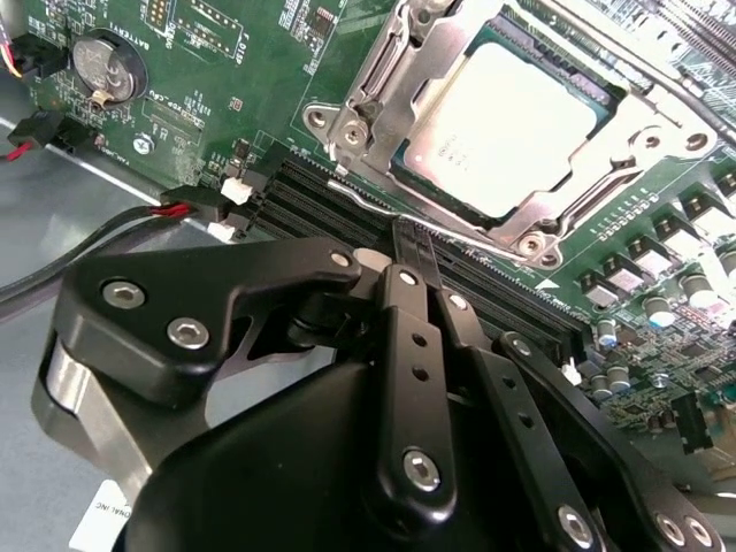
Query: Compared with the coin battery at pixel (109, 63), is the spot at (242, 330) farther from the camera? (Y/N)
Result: N
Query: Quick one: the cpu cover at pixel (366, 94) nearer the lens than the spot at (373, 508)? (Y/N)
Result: N
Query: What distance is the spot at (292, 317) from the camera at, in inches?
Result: 4 in
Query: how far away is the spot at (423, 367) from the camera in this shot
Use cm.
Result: 9 cm
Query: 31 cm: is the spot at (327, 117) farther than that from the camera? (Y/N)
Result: N
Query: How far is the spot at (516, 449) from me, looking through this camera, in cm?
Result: 8 cm
